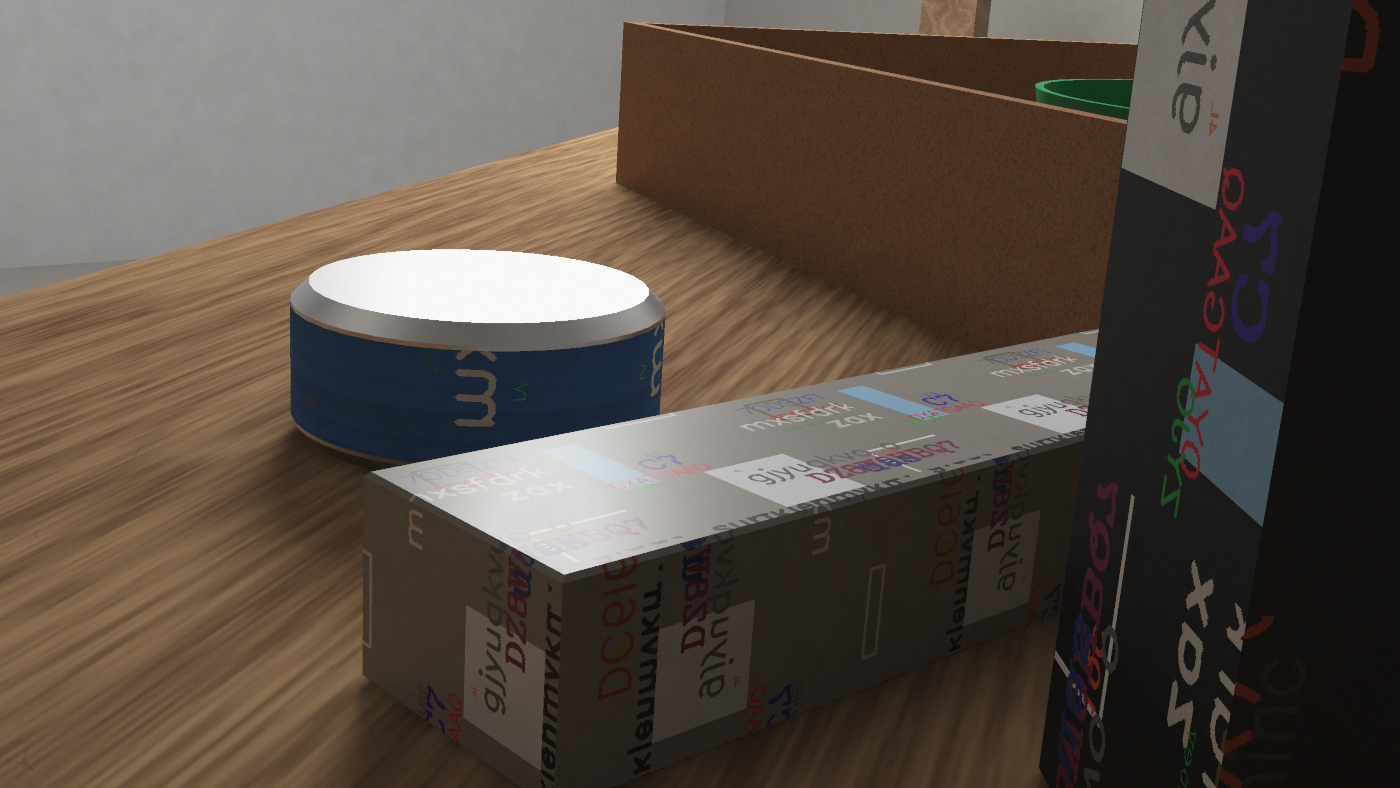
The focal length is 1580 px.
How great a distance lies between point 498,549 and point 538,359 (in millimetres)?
119

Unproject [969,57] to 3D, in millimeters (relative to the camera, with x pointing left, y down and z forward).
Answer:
(-137, -171, 803)

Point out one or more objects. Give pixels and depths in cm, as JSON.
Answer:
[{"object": "can", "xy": [467, 352], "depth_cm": 32.4}]

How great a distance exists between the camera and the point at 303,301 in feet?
1.130

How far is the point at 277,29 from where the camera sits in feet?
12.378

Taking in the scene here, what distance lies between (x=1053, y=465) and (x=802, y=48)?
0.523 metres

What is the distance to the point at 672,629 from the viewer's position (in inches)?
8.60

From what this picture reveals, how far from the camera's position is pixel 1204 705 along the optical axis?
17.2 centimetres

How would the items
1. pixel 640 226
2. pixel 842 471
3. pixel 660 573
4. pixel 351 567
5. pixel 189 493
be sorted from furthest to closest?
pixel 640 226
pixel 189 493
pixel 351 567
pixel 842 471
pixel 660 573

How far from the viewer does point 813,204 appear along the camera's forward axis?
0.569m

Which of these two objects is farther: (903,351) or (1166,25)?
(903,351)

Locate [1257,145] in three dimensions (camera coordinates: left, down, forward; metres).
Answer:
(-0.058, -0.026, 0.165)

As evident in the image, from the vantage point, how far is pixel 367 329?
328 mm

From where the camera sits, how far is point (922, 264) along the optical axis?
50.3 cm

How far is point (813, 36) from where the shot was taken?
2.512 feet

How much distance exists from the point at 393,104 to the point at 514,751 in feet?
12.925

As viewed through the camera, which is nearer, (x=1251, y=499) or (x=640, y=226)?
(x=1251, y=499)

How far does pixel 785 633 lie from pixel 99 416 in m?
0.200
